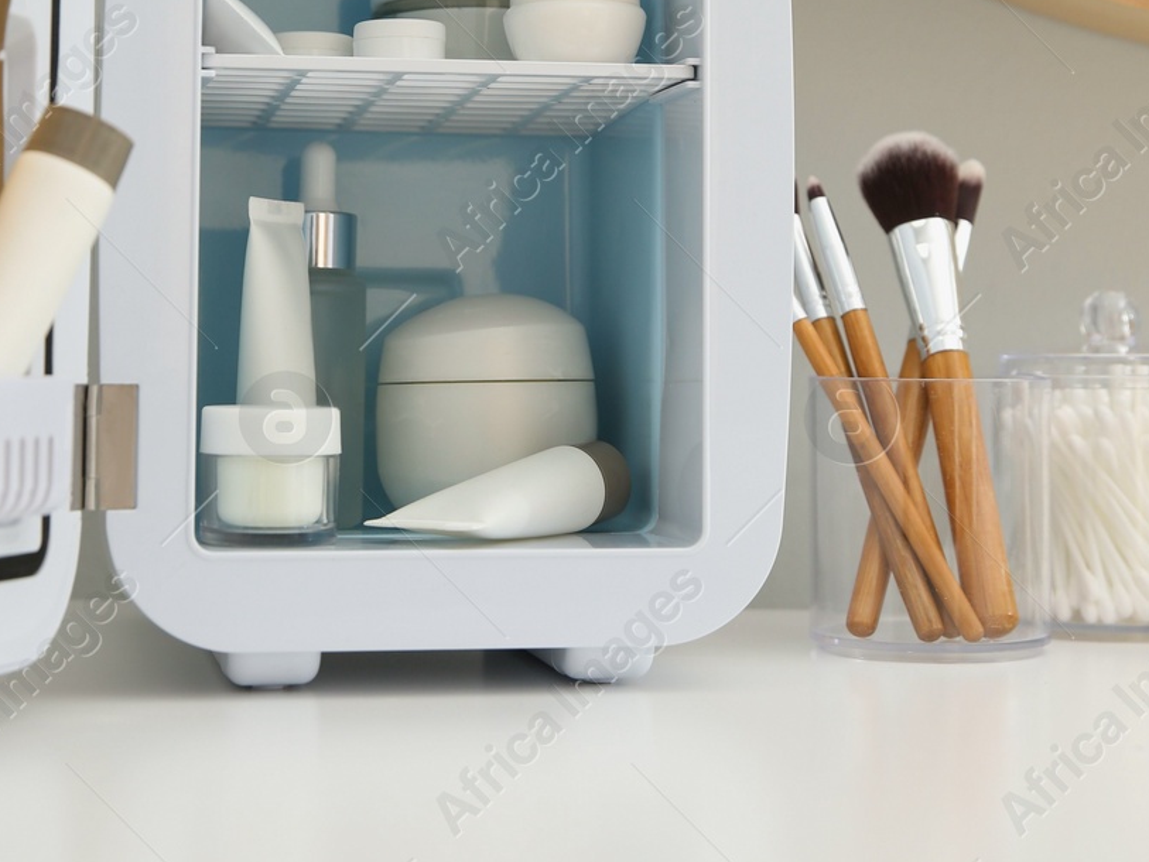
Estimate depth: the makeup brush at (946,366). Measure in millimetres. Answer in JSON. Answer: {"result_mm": 688}
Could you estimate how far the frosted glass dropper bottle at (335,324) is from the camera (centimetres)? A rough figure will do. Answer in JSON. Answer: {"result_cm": 67}
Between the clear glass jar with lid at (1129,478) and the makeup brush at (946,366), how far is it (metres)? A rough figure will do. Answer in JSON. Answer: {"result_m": 0.07}
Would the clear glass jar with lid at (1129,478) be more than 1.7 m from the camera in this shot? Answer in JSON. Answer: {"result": false}
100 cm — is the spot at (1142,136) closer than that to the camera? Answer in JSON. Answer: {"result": true}
